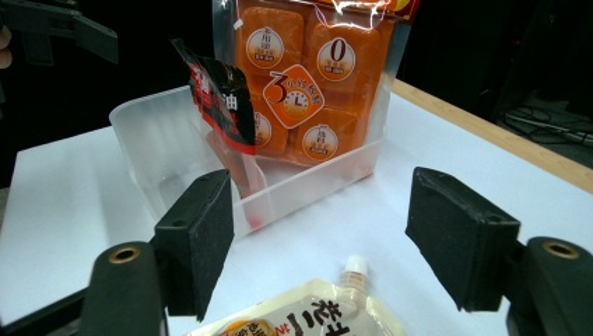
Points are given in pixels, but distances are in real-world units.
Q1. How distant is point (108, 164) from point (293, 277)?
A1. 26.9 cm.

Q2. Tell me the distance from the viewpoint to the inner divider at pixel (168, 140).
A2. 31.9 cm.

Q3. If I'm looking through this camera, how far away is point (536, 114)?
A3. 170.1 cm.

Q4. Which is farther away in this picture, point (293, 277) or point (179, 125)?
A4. Point (179, 125).

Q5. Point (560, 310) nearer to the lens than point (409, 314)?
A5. Yep.

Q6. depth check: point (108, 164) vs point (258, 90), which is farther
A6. Point (108, 164).

